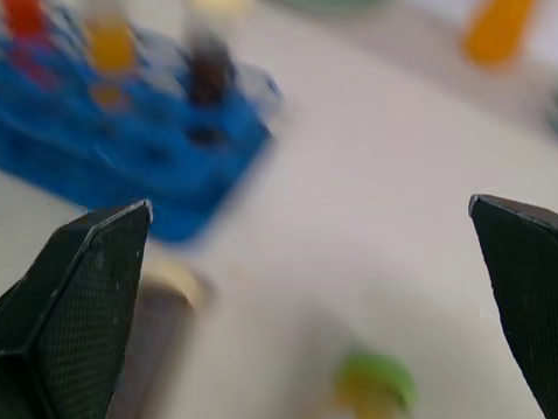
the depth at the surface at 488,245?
~9.5 centimeters
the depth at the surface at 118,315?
~8.1 centimeters
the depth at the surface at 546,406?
~7.6 centimeters
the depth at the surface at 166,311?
~21.4 centimeters
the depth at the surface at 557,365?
~7.3 centimeters
